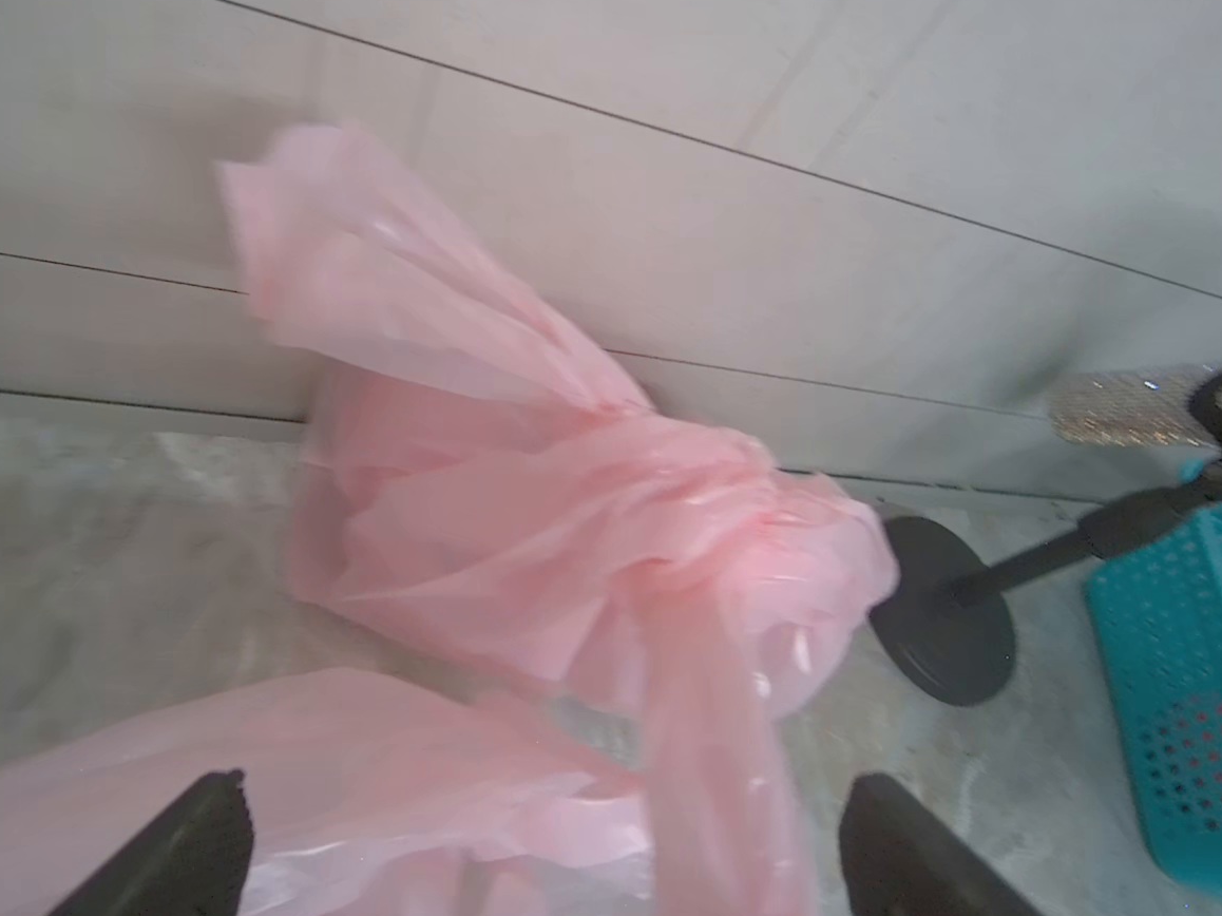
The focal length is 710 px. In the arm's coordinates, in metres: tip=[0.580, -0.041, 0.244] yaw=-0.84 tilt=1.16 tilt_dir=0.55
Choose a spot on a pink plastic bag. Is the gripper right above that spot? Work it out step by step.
Pink plastic bag: pixel (574, 541)
Spot straight below the gripper: (329, 901)
Error right in the picture ≈ 0.034 m
Error up in the picture ≈ 0.071 m
Picture right, in the arm's axes = (cos(yaw), sin(yaw)) = (cos(-0.84), sin(-0.84)) = (0.667, -0.745)
Picture up, in the arm's axes = (-sin(yaw), cos(yaw)) = (0.745, 0.667)
Move = error right × picture right + error up × picture up = 0.034 × (0.667, -0.745) + 0.071 × (0.745, 0.667) = (0.076, 0.022) m
New position = tip + move = (0.580, -0.041) + (0.076, 0.022) = (0.656, -0.019) m
Distance to move = √(0.076² + 0.022²) = 0.079 m
Lined up (within 0.02 m)? 0.079 ≥ 0.02, so no
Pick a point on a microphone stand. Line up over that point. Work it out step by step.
Microphone stand: pixel (940, 621)
Spot straight below the gripper: (329, 901)
Error right in the picture ≈ 0.337 m
Error up in the picture ≈ 0.136 m
Picture right, in the arm's axes = (cos(yaw), sin(yaw)) = (cos(-0.84), sin(-0.84)) = (0.667, -0.745)
Picture up, in the arm's axes = (-sin(yaw), cos(yaw)) = (0.745, 0.667)
Move = error right × picture right + error up × picture up = 0.337 × (0.667, -0.745) + 0.136 × (0.745, 0.667) = (0.326, -0.160) m
New position = tip + move = (0.580, -0.041) + (0.326, -0.160) = (0.906, -0.201) m
Distance to move = √(0.326² + (-0.160)²) = 0.363 m
Lined up before the move (within 0.02 m)? 0.363 ≥ 0.02, so no
